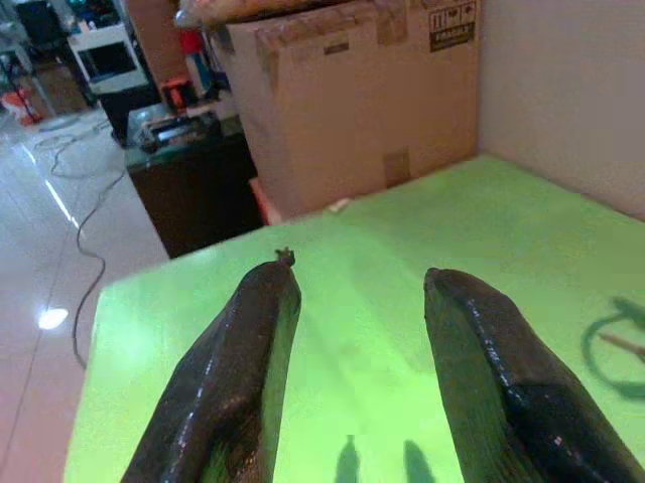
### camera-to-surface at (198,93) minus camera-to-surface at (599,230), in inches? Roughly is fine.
About 25 inches

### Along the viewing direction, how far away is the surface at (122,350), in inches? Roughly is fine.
About 17 inches

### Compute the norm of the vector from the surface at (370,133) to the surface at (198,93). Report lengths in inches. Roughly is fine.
About 28 inches

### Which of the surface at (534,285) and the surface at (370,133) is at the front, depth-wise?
The surface at (534,285)

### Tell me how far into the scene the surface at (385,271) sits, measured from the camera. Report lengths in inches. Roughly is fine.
About 18 inches

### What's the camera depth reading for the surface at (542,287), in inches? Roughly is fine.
About 16 inches

